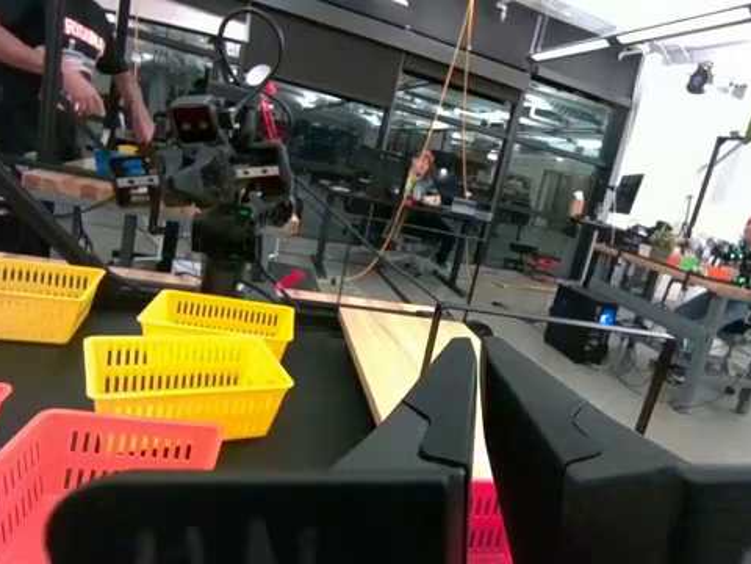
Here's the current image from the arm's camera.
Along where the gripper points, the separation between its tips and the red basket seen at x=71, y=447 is 17.6 cm.
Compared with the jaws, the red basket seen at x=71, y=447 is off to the left.
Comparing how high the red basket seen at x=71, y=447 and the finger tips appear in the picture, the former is lower.
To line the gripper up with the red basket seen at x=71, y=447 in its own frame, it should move 25.0 cm to the left and 16.1 cm down.
